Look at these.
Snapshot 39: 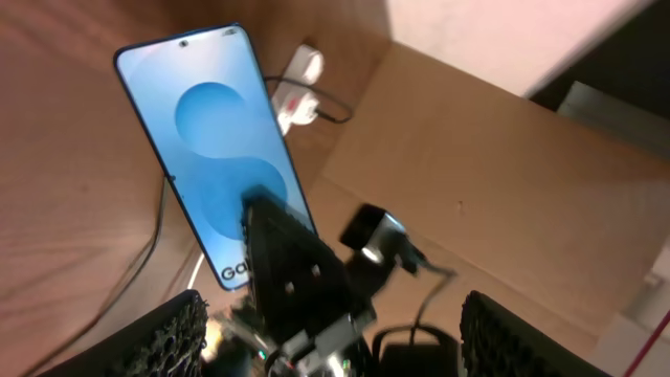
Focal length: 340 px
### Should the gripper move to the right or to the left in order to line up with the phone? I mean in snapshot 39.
Left

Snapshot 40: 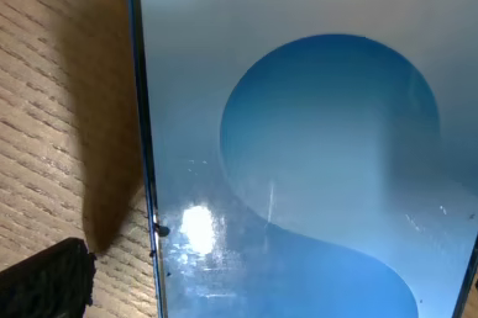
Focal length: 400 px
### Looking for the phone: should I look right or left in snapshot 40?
Right

